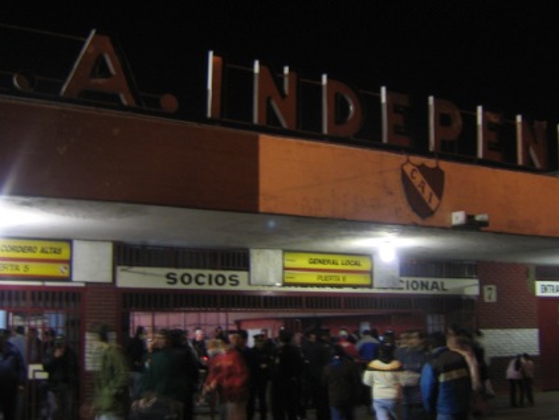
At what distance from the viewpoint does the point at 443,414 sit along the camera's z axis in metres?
8.99

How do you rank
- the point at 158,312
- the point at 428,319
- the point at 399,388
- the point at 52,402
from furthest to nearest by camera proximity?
the point at 428,319, the point at 158,312, the point at 52,402, the point at 399,388

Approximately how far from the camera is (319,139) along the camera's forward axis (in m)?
14.5

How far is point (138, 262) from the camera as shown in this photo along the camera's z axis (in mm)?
15052

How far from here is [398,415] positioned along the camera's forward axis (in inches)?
418

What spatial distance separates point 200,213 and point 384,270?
22.7 ft

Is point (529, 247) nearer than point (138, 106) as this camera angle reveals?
No

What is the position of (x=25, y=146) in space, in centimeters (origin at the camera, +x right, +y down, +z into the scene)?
(-326, -81, 1046)

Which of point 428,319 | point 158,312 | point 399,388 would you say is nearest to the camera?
point 399,388

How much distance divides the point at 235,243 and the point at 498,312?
7.86 m

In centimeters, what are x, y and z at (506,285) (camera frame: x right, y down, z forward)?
(579, 192, 1995)

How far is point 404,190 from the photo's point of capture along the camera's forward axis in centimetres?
1347

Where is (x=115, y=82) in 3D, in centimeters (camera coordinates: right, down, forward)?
(-237, -185, 1179)

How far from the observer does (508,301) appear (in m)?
19.9

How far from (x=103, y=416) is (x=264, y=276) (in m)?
7.91

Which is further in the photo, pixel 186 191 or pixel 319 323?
pixel 319 323

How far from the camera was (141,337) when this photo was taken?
1436 centimetres

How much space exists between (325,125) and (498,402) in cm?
841

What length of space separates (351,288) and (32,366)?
684cm

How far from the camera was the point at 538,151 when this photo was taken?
1613 centimetres

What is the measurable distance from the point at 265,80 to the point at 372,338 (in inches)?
228

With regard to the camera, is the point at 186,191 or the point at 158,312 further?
the point at 158,312

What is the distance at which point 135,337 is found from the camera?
14337 mm
